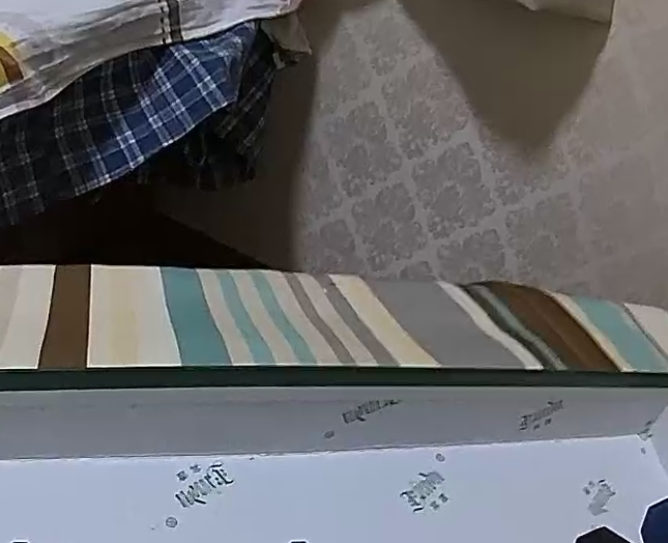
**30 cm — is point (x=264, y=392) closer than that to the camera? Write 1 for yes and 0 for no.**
1

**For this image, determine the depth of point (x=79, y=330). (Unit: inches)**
approx. 9.4 in

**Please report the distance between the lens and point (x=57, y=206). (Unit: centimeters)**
approx. 59.4 cm

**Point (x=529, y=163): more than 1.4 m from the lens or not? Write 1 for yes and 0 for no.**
0

